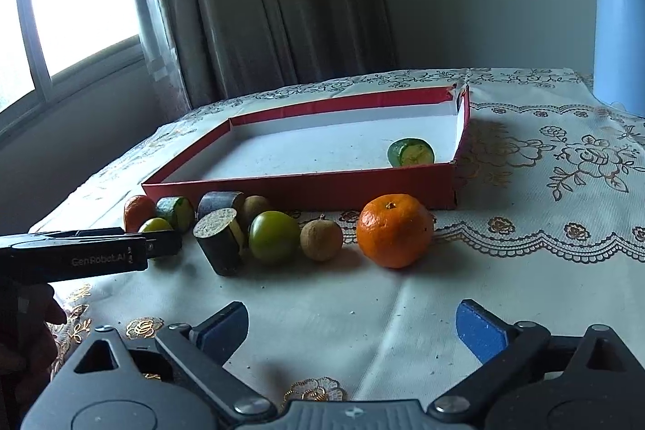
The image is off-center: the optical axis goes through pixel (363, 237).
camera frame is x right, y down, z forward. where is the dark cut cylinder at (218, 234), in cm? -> (-8.5, 0.6, 20.3)
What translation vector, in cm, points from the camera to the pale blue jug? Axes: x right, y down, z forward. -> (35.3, -17.7, 29.9)
